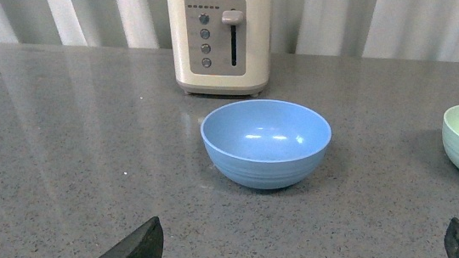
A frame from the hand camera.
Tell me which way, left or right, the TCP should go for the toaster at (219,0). The answer is left.
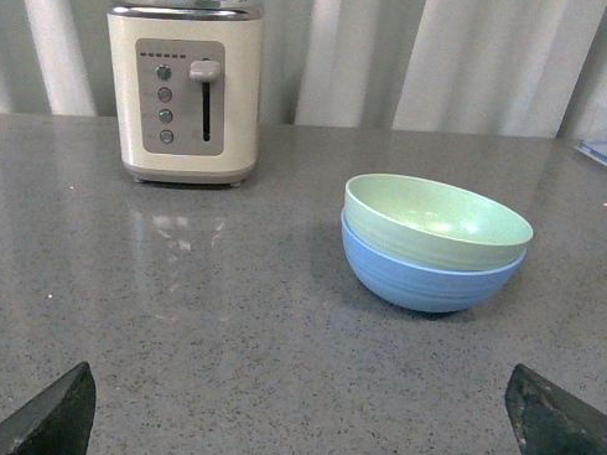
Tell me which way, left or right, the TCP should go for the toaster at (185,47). The answer is left.
